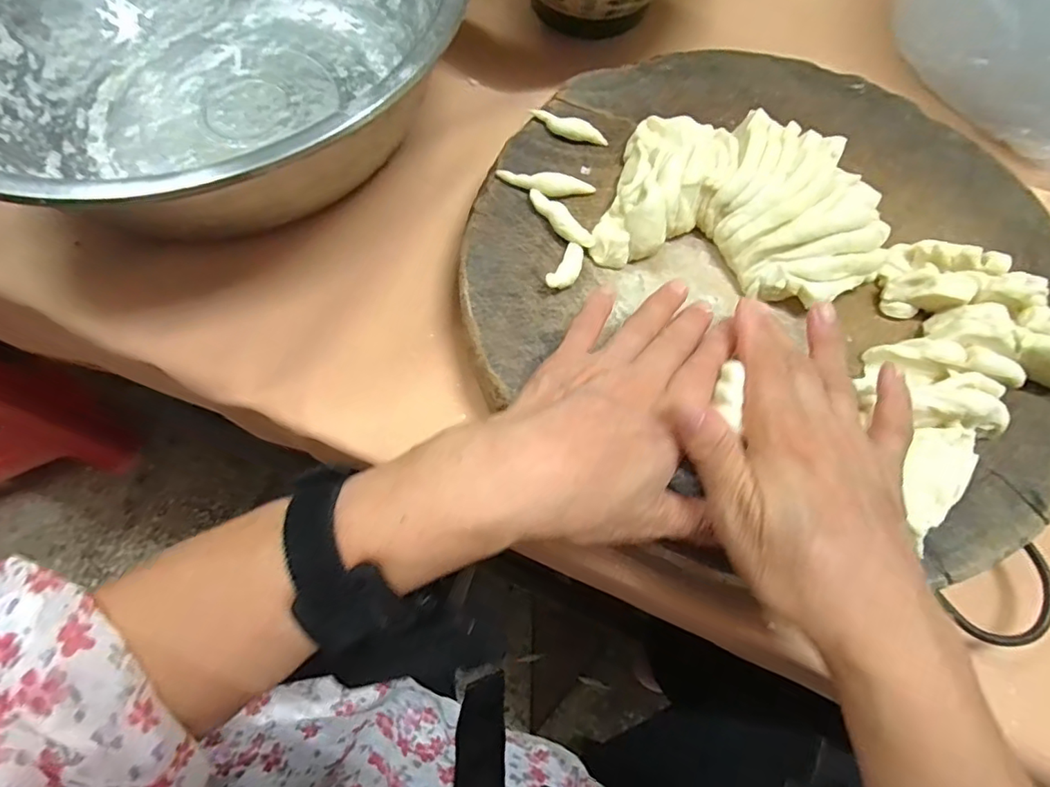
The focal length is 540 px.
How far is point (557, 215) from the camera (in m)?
0.314
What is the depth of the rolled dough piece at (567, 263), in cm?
30.6
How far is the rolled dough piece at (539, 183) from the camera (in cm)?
33.2
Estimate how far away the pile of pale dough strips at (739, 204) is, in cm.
31.3
